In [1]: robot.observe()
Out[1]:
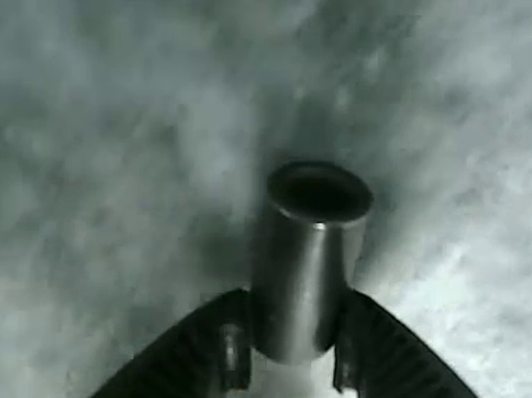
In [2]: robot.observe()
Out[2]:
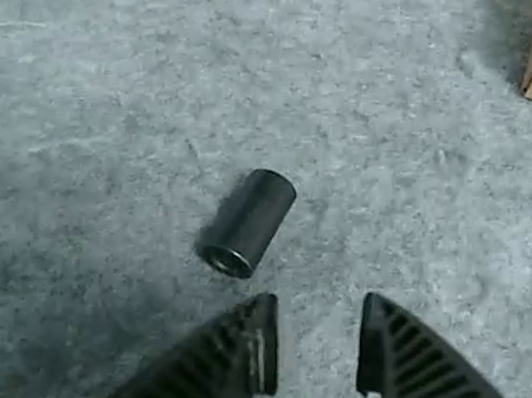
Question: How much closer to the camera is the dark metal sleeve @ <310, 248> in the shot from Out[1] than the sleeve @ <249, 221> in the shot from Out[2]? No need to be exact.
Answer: 10 centimeters

